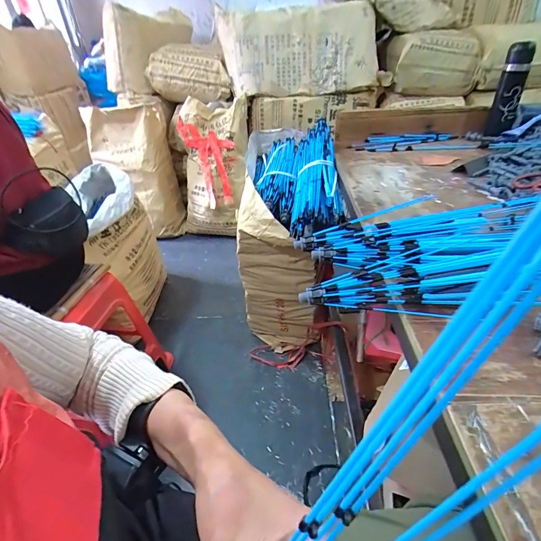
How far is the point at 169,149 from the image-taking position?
231.1 centimetres

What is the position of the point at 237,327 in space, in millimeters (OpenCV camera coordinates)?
(-153, 264, 1585)

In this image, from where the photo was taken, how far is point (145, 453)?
290 mm

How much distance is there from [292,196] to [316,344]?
2.246 ft

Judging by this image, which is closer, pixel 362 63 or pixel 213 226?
pixel 362 63

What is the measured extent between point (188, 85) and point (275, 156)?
1.396 meters

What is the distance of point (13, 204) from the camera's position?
778 millimetres

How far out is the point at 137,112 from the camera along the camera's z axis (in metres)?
2.026

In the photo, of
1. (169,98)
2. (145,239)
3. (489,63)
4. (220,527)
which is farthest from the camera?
(169,98)

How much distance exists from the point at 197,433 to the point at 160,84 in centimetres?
249.4

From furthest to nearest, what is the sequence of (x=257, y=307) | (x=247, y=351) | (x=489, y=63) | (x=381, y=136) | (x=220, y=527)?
1. (x=489, y=63)
2. (x=247, y=351)
3. (x=257, y=307)
4. (x=381, y=136)
5. (x=220, y=527)

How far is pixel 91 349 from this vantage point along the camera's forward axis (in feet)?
1.187

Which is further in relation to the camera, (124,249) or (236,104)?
(236,104)

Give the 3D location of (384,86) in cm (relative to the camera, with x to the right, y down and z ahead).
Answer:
(67.5, -108.8, 200.3)

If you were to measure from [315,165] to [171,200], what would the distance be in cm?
162.6

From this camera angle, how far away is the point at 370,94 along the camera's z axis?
2.096 m

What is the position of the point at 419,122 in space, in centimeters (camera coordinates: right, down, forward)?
(47.5, -47.1, 107.9)

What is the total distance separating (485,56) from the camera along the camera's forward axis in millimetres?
1748

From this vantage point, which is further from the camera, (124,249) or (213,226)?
(213,226)

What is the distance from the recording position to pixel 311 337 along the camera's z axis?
144.4 centimetres

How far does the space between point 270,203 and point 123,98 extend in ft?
6.092

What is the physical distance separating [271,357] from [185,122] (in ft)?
5.002

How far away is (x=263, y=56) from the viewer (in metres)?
1.920
